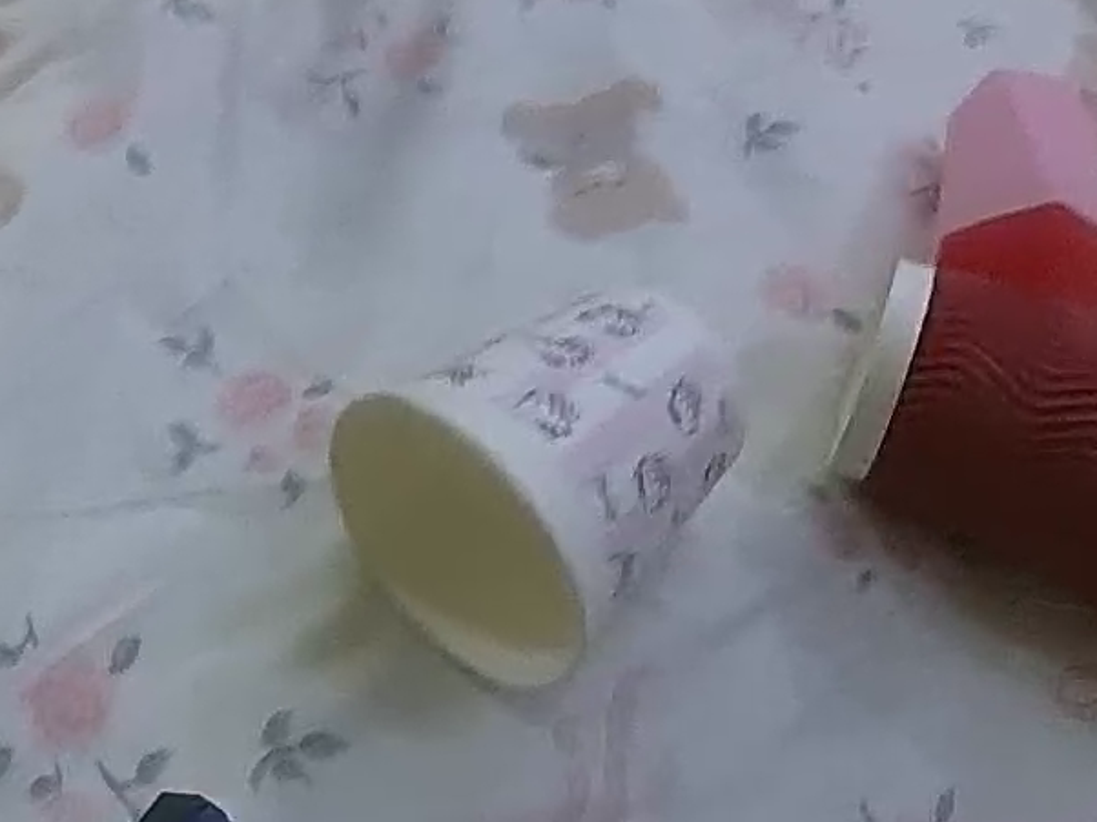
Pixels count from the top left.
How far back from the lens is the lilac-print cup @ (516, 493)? The lilac-print cup @ (516, 493) sits about 0.197 m away.
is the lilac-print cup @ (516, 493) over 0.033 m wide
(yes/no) Yes.
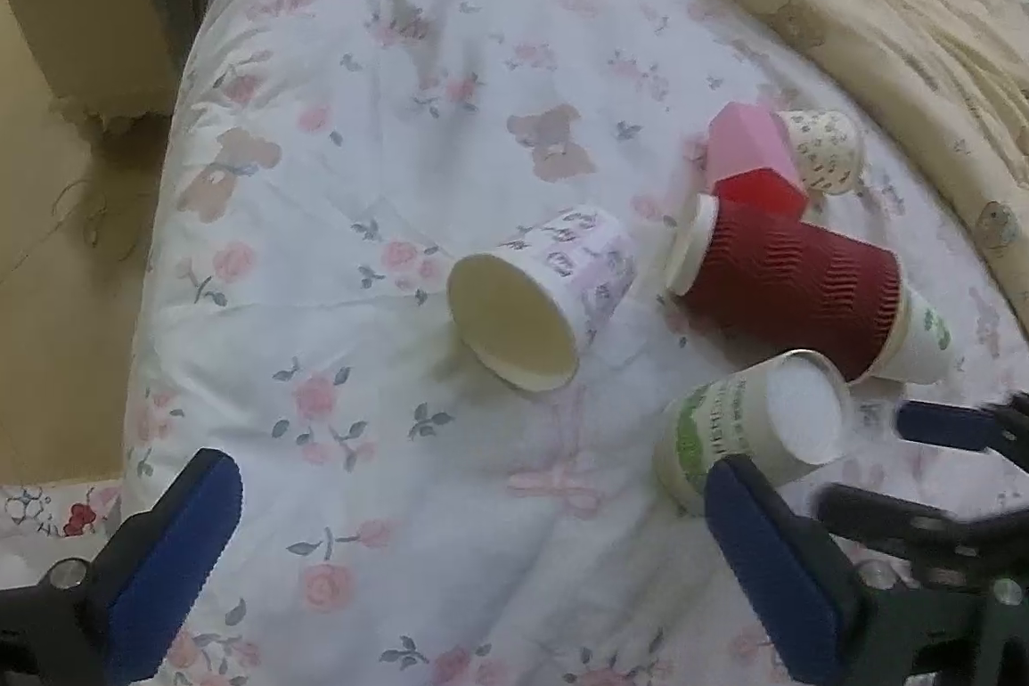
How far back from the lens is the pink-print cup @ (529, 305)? The pink-print cup @ (529, 305) sits about 0.218 m away.
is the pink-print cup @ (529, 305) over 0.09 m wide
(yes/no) No.
